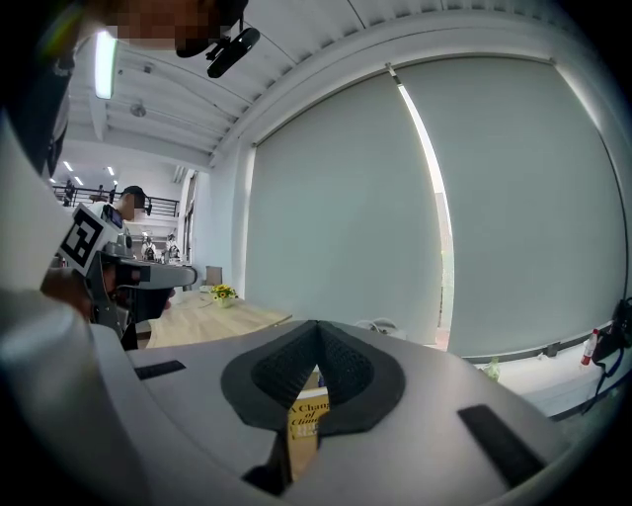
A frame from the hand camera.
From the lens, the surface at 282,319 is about 0.801 meters away.
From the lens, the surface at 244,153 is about 1.559 meters away.
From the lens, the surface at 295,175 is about 1.208 meters away.
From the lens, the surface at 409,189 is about 0.739 meters away.
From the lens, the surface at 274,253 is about 1.348 meters away.
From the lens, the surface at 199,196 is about 2.541 meters away.
